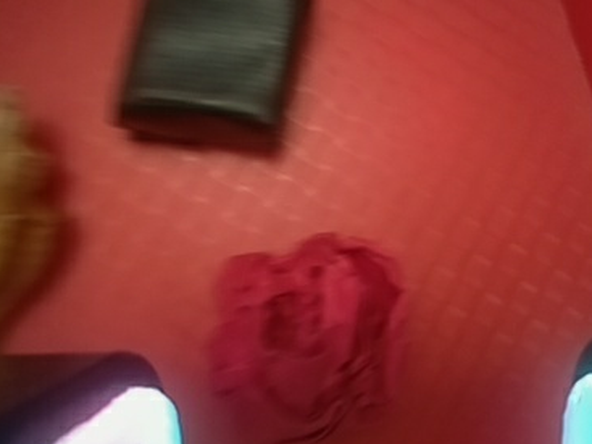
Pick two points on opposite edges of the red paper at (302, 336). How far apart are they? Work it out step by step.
True size ~ 3.8 cm
Edge pixels: (217, 322), (389, 351)
Size in the image = sqrt((389 - 217)**2 + (351 - 322)**2) = 174 px
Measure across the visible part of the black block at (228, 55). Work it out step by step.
True size ~ 4.0 cm
Edge pixels: (134, 38), (296, 68)
Size in the image = sqrt((296 - 134)**2 + (68 - 38)**2) = 165 px
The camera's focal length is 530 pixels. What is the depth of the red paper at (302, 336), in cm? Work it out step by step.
Distance from the camera = focal length * true size / size in the image = 530 * 3.8 / 174 = 11.6 cm
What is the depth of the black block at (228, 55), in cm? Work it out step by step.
Distance from the camera = focal length * true size / size in the image = 530 * 4.0 / 165 = 12.8 cm
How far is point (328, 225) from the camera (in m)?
0.150
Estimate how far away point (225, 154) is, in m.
0.148
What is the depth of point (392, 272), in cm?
11.8
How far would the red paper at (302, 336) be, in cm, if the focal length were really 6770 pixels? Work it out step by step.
Distance from the camera = focal length * true size / size in the image = 6770 * 3.8 / 174 = 147.9 cm
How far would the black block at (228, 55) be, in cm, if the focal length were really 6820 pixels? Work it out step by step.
Distance from the camera = focal length * true size / size in the image = 6820 * 4.0 / 165 = 165.3 cm
